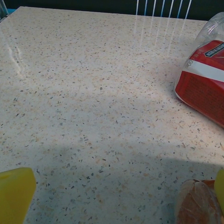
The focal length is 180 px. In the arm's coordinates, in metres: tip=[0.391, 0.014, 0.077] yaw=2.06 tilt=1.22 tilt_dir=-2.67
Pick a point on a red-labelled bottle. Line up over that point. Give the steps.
Red-labelled bottle: pixel (220, 93)
Spot straight below the gripper: (119, 212)
Gap right in the picture: about 0.090 m
Gap up in the picture: about 0.090 m
Picture right, in the arm's axes = (cos(yaw), sin(yaw)) = (cos(2.06), sin(2.06)) = (-0.470, 0.883)
Picture up, in the arm's axes = (-sin(yaw), cos(yaw)) = (-0.883, -0.470)
Move = gap right * picture right + gap up * picture up = 0.090 * (-0.470, 0.883) + 0.090 * (-0.883, -0.470) = (-0.122, 0.037) m
Goal = tip + move = (0.391, 0.014) + (-0.122, 0.037) = (0.269, 0.051) m
Length of the move = sqrt((-0.122)^2 + 0.037^2) = 0.127 m
Lined up before the move (within 0.02 m)? 0.127 >= 0.02, so no
